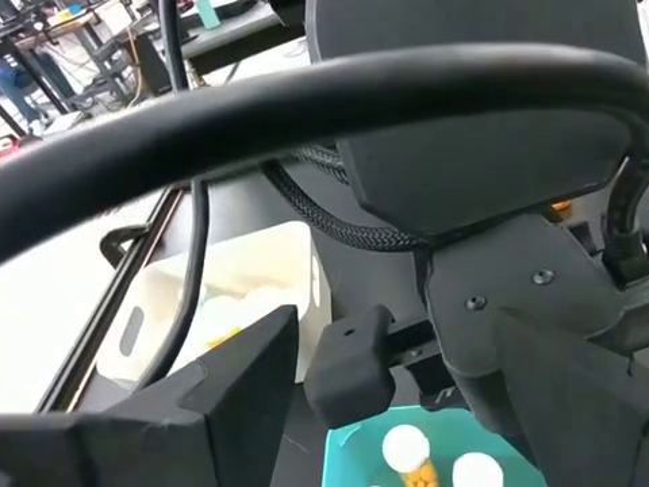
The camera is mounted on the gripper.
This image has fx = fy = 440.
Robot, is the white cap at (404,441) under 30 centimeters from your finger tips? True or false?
True
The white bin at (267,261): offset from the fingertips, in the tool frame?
10.9 centimeters to the left, 11.7 centimeters down, 33.3 centimeters forward
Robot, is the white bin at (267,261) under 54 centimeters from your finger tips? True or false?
True
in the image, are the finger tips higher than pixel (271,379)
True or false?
True
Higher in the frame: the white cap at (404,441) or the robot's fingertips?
The robot's fingertips
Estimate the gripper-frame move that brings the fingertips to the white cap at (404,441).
1.8 centimeters to the right, 15.2 centimeters down, 11.9 centimeters forward
